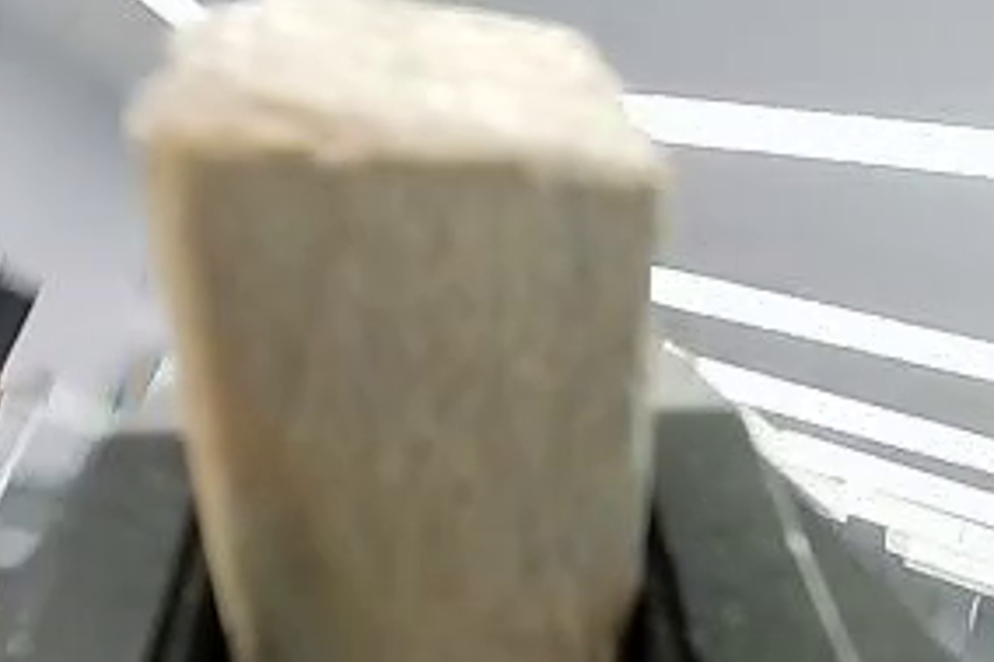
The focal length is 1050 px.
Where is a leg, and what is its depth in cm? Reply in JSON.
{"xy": [400, 236], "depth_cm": 5.5}
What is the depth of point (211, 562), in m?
0.063
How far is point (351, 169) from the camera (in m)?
0.053
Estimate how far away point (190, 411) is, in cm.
5.9
